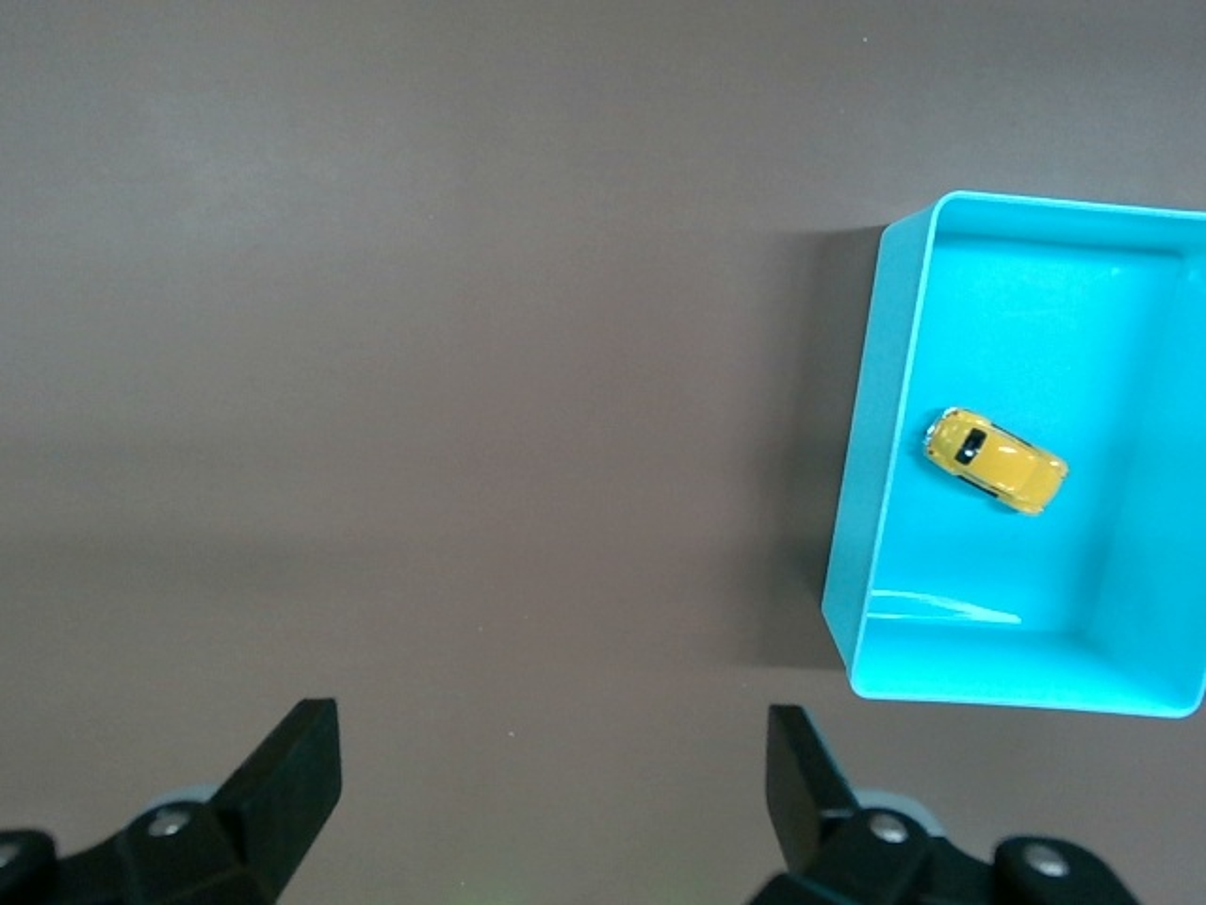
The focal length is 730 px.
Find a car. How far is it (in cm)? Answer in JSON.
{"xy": [995, 462], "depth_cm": 51.3}
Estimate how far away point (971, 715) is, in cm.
59.9
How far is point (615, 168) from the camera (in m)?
0.501
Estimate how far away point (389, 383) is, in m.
0.531
